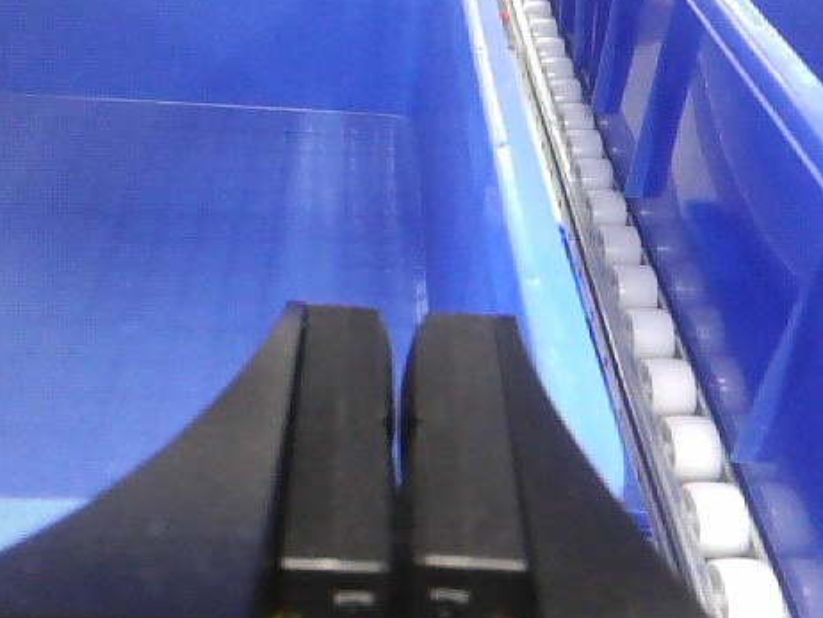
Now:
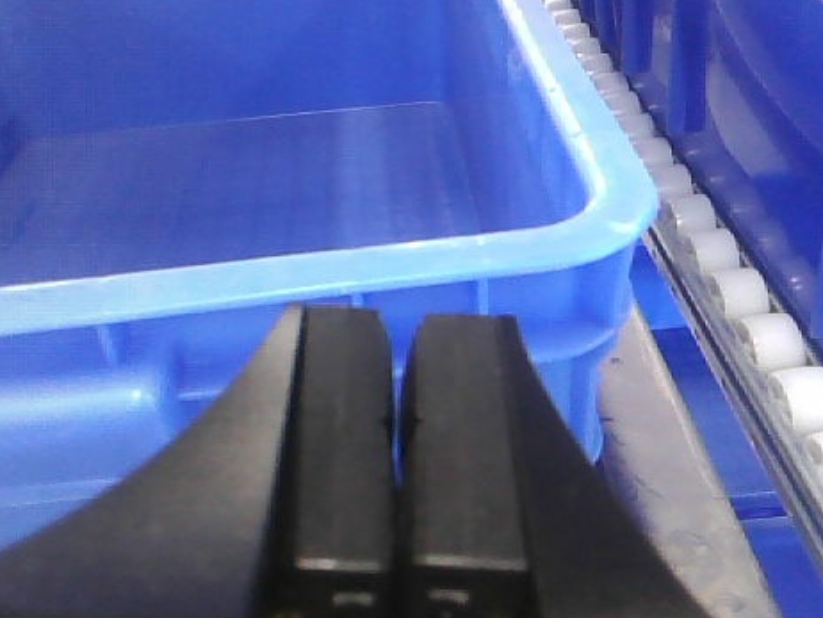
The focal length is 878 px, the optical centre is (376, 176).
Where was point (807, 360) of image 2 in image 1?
[723, 476]
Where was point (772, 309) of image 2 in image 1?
[697, 404]
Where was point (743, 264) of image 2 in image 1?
[676, 348]
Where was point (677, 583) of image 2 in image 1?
on the gripper
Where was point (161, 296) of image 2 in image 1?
hidden
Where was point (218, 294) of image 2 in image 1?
hidden
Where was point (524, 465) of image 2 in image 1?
on the gripper
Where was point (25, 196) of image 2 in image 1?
out of view
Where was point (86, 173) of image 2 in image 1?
[27, 144]
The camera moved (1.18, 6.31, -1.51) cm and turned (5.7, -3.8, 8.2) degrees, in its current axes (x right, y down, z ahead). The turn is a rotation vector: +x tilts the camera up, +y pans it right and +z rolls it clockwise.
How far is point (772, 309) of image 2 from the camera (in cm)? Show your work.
Same point in image 1: (697, 404)
Lens distortion: small
Without the rotation = (697, 404) rotated by (-5.7, 3.8, -8.2) degrees = (813, 452)
Shift in y = 452 - 309 = 143 px
Pixels from centre = 452 - 176 = 276 px
Depth = (focal length · move down - pixels from centre · move ahead) / shift = (878 · 6.31 - 276 · (-1.51)) / 143 = (5540.18 - (-416.76)) / 143 = 5956.94 / 143 = 41.7 cm
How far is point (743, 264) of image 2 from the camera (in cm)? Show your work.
Same point in image 1: (676, 348)
Lens distortion: small
Without the rotation = (676, 348) rotated by (-5.7, 3.8, -8.2) degrees = (779, 395)
Shift in y = 395 - 264 = 131 px
Pixels from centre = 395 - 176 = 219 px
Depth = (focal length · move down - pixels from centre · move ahead) / shift = (878 · 6.31 - 219 · (-1.51)) / 131 = (5540.18 - (-330.69)) / 131 = 5870.87 / 131 = 44.8 cm
